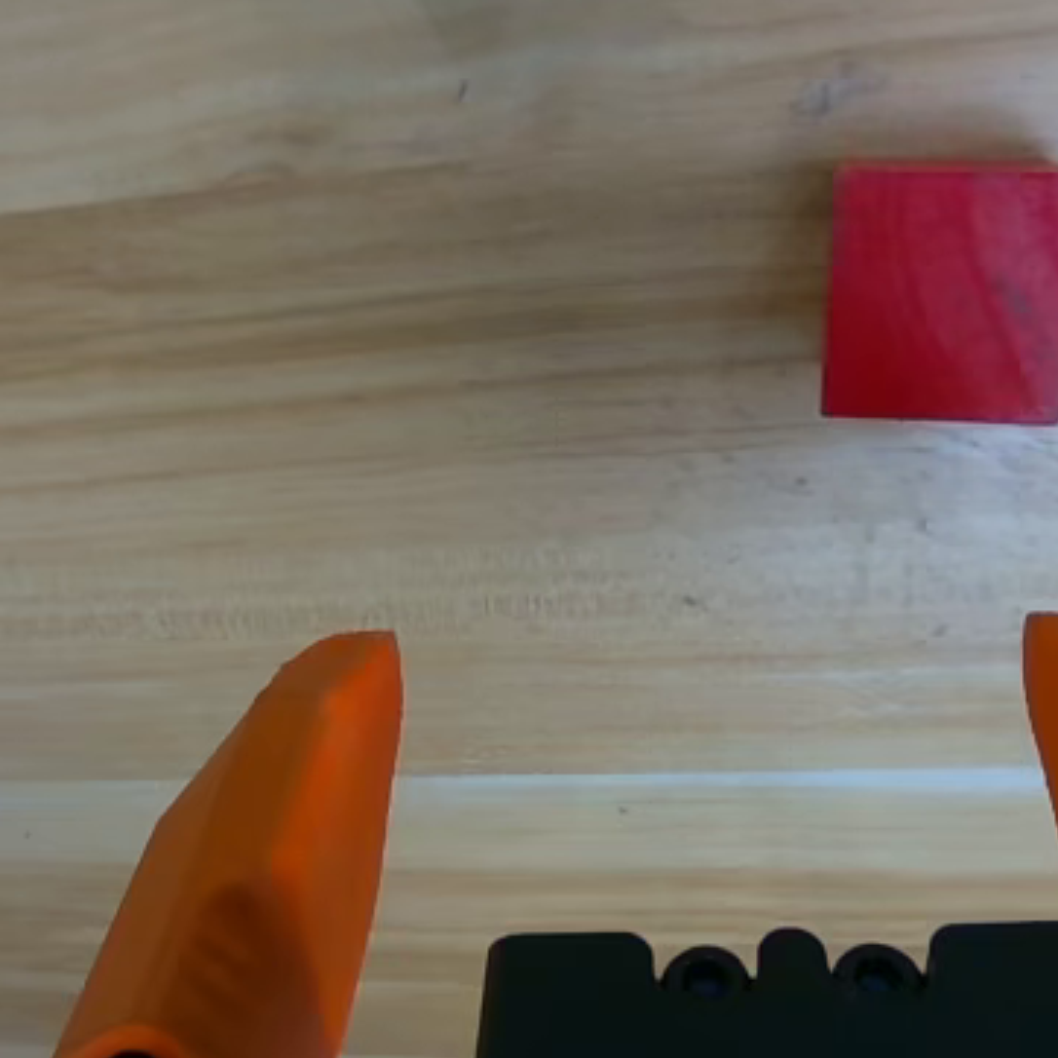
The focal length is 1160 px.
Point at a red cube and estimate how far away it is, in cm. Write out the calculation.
Location: (960, 258)
Edge pixels: (953, 418), (964, 164)
Span in pixels = √((964 − 953)² + (418 − 164)²) = 254 px
Actual span ≈ 4.0 cm
Depth = focal length × actual span ÷ span in pixels = 1160 × 4.0 ÷ 254 = 18.3 cm
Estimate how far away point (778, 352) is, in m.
0.231
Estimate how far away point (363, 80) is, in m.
0.222
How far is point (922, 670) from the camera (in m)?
0.254
